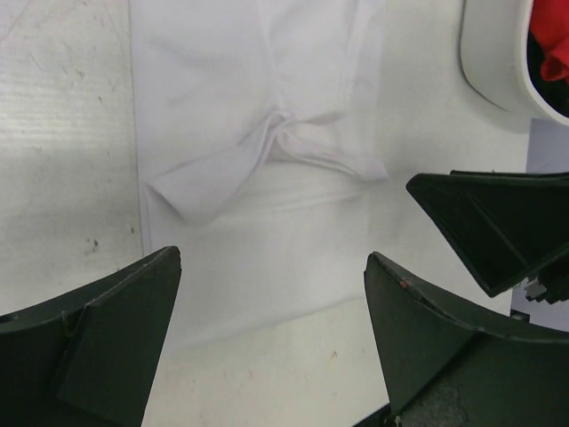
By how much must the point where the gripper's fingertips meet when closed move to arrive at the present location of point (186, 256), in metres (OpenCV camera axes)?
(-0.067, 0.012, 0.111)

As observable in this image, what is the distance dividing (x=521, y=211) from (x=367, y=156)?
0.625ft

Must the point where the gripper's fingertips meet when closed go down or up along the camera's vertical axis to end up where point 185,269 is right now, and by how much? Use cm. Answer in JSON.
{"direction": "down", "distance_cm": 2.1}

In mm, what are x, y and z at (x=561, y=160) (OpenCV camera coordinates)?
(460, -94, 569)

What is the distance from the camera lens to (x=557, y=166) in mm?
573

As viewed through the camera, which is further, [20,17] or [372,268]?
[20,17]

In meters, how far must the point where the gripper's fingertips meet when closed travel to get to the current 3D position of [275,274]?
0.163

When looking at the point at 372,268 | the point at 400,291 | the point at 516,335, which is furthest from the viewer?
the point at 372,268

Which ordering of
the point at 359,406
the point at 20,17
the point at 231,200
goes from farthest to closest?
the point at 359,406 → the point at 231,200 → the point at 20,17

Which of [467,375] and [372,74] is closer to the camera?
[467,375]

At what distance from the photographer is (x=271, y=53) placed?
0.903 ft

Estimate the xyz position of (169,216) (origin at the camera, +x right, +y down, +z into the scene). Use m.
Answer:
(-0.081, -0.001, 0.249)

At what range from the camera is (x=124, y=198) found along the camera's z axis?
230 mm

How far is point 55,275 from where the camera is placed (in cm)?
21.4

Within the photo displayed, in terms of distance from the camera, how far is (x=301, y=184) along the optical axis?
0.310 meters

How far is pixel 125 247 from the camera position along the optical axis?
235mm

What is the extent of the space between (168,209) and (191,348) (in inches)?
4.43

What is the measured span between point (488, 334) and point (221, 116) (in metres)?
0.234

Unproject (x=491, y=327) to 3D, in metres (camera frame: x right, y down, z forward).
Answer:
(0.042, 0.022, 0.070)

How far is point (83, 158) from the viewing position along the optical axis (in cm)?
21.3

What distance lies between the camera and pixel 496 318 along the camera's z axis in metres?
0.078

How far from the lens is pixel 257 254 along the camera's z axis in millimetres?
295

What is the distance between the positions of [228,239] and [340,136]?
14.4 cm

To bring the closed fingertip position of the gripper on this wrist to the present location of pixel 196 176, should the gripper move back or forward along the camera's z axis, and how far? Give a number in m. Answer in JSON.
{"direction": "forward", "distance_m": 0.106}

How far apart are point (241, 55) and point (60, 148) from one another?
0.140 metres
